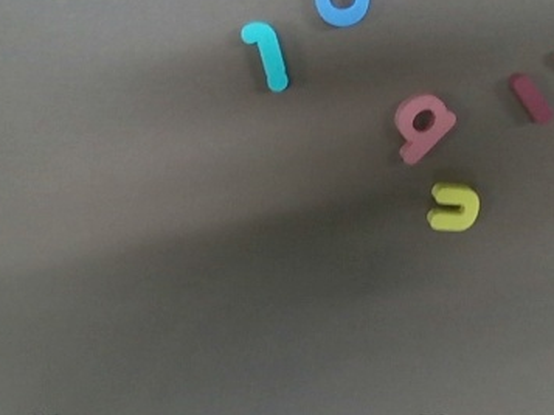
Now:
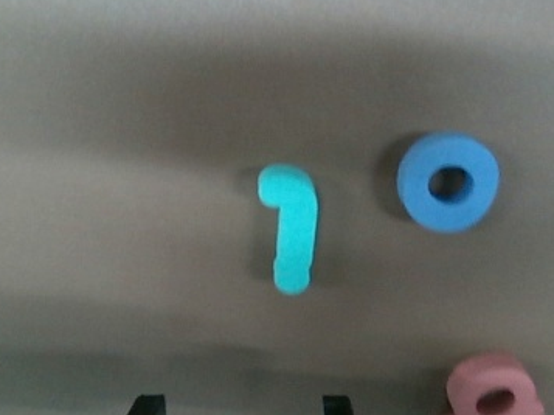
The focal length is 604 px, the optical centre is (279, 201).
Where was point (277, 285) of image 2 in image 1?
[271, 87]
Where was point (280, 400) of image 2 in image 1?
[301, 163]
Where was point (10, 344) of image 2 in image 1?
[142, 177]
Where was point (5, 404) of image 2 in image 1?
[150, 216]
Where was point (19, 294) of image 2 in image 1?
[138, 144]
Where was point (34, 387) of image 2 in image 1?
[163, 200]
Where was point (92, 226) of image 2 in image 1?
[163, 91]
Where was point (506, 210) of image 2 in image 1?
[383, 2]
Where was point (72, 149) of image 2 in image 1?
[140, 51]
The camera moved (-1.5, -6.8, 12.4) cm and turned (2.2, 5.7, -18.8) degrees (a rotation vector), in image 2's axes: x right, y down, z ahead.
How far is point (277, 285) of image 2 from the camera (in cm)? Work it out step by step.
In image 1: (271, 87)
Lens distortion: small
Corrected for the turn = (271, 87) rotated by (-2.2, -5.7, 18.8) degrees = (245, 104)
Disparity in y = 104 - 285 = -181 px
Pixels from centre = 104 - 201 = -97 px
Depth = (focal length * move down - pixels from centre * move ahead) / disparity = (604 * (-6.8) - (-97) * 12.4) / (-181) = (-4107.2 - (-1202.8)) / (-181) = -2904.4 / (-181) = 16.0 cm
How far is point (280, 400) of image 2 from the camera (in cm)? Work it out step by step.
In image 1: (301, 163)
Lens distortion: small
Corrected for the turn = (301, 163) rotated by (-2.2, -5.7, 18.8) degrees = (249, 185)
Disparity in y = 185 - 400 = -215 px
Pixels from centre = 185 - 201 = -16 px
Depth = (focal length * move down - pixels from centre * move ahead) / disparity = (604 * (-6.8) - (-16) * 12.4) / (-215) = (-4107.2 - (-198.4)) / (-215) = -3908.8 / (-215) = 18.2 cm
